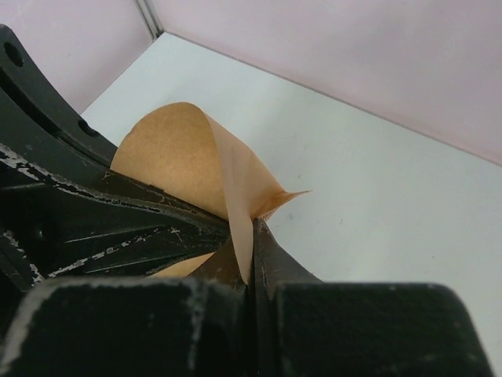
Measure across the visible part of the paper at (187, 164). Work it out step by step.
Real span: about 6.1 cm
Endpoints: (138, 123), (252, 219)
Span in pixels = sqrt((252 - 138)^2 + (219 - 123)^2) = 149 px
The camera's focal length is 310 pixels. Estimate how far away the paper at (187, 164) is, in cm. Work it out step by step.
Distance from the camera = focal length * real span / span in pixels = 310 * 6.1 / 149 = 12.7 cm
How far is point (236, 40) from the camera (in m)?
0.674
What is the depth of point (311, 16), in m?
0.519
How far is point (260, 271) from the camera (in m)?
0.084
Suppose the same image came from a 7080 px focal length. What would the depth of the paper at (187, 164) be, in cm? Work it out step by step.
Distance from the camera = focal length * real span / span in pixels = 7080 * 6.1 / 149 = 289.9 cm
